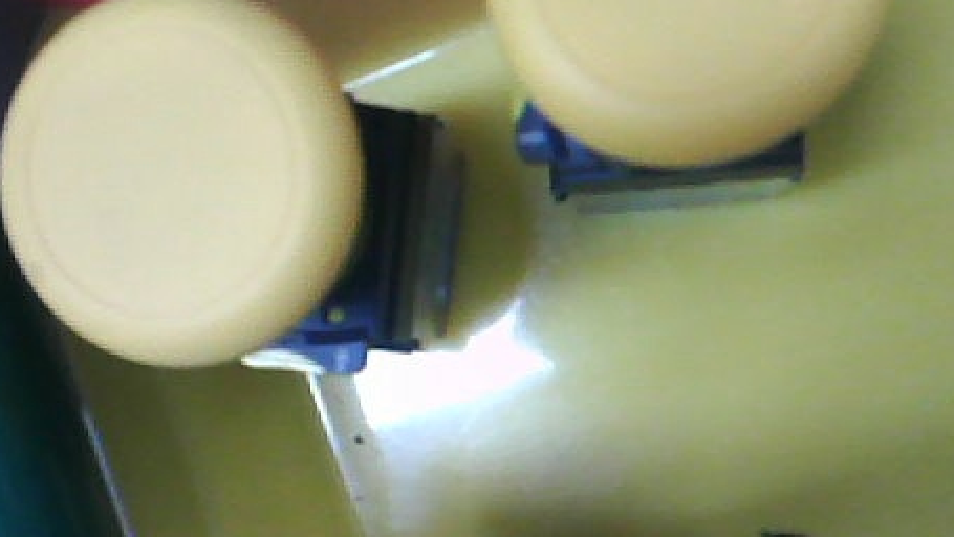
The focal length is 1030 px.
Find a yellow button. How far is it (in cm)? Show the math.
Pixel: (183, 154)
Opposite edges: (1, 177), (361, 177)
Apparent span = 361 - 1 = 360 px
Actual span: about 3.8 cm
Distance = focal length * actual span / apparent span = 1030 * 3.8 / 360 = 10.9 cm
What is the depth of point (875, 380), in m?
0.17
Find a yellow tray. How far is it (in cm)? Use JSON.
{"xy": [900, 359], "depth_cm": 16.9}
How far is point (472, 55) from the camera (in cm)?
17.7
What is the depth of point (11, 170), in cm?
10.8
